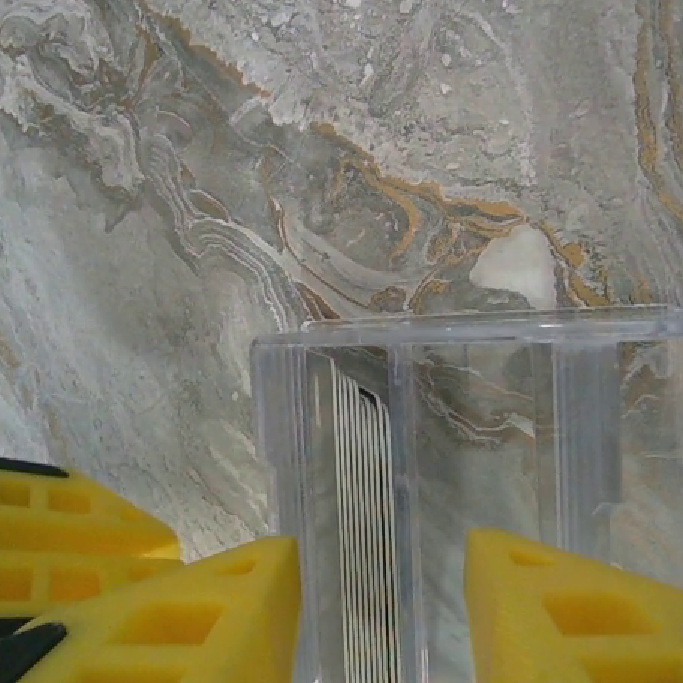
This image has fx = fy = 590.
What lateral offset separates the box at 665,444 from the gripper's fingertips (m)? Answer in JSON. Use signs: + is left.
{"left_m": -0.061}
